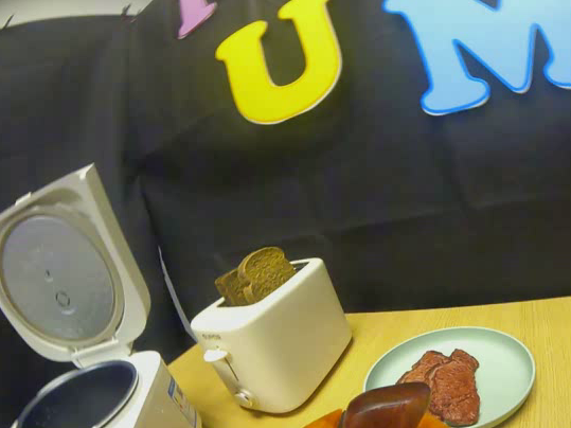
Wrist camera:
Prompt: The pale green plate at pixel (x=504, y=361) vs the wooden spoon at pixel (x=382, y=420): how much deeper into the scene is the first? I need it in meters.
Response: 0.228 metres

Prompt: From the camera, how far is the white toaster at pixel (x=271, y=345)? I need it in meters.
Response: 0.379 metres

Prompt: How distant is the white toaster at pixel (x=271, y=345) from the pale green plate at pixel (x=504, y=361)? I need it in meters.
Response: 0.294 metres

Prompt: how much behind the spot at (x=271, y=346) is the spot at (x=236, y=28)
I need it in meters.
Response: 0.316 metres

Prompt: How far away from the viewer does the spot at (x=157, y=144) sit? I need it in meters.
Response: 0.939 metres

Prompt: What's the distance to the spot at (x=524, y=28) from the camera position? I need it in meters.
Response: 0.331 metres

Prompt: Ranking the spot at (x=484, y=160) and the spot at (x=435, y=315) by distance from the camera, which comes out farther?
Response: the spot at (x=435, y=315)

